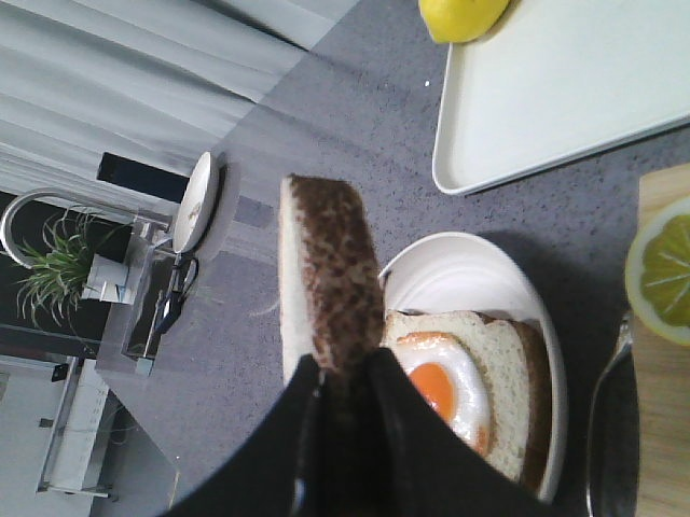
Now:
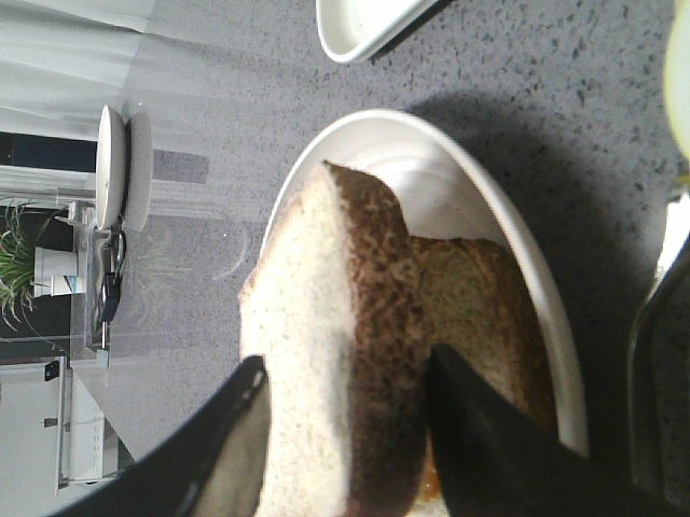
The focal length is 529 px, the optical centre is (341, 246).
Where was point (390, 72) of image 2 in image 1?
[477, 206]
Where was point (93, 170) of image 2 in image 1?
[174, 200]
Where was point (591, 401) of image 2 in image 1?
[570, 425]
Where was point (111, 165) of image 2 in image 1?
[203, 201]
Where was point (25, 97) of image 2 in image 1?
[137, 129]
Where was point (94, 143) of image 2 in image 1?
[184, 178]
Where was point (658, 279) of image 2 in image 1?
[612, 361]
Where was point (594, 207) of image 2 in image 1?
[589, 318]
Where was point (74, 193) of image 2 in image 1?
[152, 215]
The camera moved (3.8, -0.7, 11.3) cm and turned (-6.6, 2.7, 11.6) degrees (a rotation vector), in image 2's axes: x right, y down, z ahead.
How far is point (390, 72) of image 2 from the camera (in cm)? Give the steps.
In image 1: (477, 206)
Lens distortion: small
Corrected for the turn = (477, 206) rotated by (6.6, -2.7, -11.6) degrees = (436, 121)
Disparity in y = 121 - 72 = 49 px
Pixels from centre = 121 - 246 = -125 px
Depth = (focal length · move down - pixels from centre · move ahead) / disparity = (529 · (-0.7) - (-125) · 11.3) / 49 = (-370.3 - (-1412.5)) / 49 = 1042.2 / 49 = 21.3 cm
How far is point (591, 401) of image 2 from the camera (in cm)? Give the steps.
In image 1: (570, 425)
Lens distortion: small
Corrected for the turn = (570, 425) rotated by (6.6, -2.7, -11.6) degrees = (559, 313)
Disparity in y = 313 - 401 = -88 px
Pixels from centre = 313 - 246 = 67 px
Depth = (focal length · move down - pixels from centre · move ahead) / disparity = (529 · (-0.7) - 67 · 11.3) / (-88) = (-370.3 - 757.1) / (-88) = -1127.4 / (-88) = 12.8 cm
